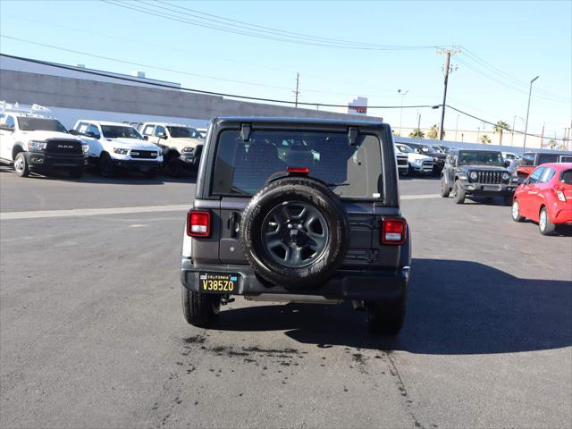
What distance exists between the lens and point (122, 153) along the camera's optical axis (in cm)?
2208

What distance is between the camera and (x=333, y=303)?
4988 mm

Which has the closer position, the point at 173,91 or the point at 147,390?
the point at 147,390

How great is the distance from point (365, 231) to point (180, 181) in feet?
65.4

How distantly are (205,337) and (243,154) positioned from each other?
1735 millimetres

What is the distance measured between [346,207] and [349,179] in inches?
11.8

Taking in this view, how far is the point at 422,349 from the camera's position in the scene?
527cm

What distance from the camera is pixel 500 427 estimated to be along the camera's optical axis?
3799 mm

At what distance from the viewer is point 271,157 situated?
5062mm

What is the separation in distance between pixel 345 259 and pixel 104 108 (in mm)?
38365

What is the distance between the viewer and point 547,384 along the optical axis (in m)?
4.57

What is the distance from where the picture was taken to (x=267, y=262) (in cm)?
463

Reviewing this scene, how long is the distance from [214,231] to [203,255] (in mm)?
230

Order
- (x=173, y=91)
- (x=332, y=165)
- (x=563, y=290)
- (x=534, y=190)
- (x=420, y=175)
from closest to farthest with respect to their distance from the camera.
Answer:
(x=332, y=165) < (x=563, y=290) < (x=534, y=190) < (x=420, y=175) < (x=173, y=91)

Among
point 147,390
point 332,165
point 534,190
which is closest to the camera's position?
point 147,390

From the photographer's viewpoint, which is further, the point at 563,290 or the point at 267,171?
the point at 563,290

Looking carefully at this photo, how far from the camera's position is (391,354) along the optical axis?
203 inches

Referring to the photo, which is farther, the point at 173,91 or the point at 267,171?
the point at 173,91

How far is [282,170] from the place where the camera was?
5.03 metres

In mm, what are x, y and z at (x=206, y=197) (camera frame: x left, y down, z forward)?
(665, -139, 4957)

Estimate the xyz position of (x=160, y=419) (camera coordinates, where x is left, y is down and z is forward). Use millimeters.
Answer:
(802, 1310, 3768)

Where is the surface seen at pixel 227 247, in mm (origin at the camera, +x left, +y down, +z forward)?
(488, 272, 4918)

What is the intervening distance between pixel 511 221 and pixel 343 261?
492 inches
